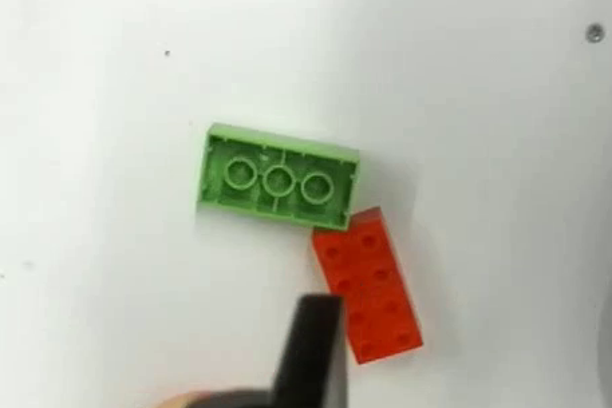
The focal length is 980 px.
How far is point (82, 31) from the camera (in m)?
0.41
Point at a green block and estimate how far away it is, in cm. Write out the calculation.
Position in the image: (272, 177)
Endpoints: (203, 163), (353, 191)
Size in pixels = √((353 − 203)² + (191 − 163)²) = 153 px
Physical size ≈ 6.5 cm
Distance from the camera = focal length × physical size / size in pixels = 980 × 6.5 / 153 = 41.6 cm
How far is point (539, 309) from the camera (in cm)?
45.8
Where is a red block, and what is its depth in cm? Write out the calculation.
Position in the image: (355, 257)
Endpoints: (347, 230), (388, 355)
Size in pixels = √((388 − 347)² + (355 − 230)²) = 132 px
Physical size ≈ 5.9 cm
Distance from the camera = focal length × physical size / size in pixels = 980 × 5.9 / 132 = 43.8 cm
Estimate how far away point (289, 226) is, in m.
0.44
